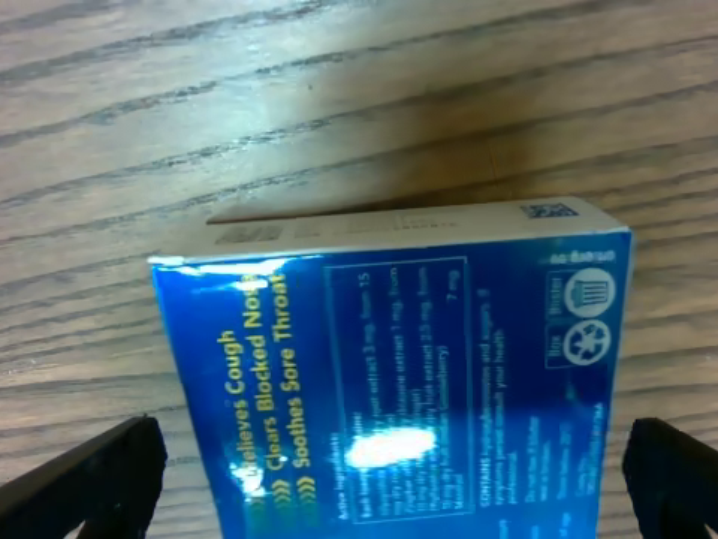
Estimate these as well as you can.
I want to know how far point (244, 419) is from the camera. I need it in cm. 9.1
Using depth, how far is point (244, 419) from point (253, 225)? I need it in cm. 4.0
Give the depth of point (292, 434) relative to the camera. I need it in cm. 9.1
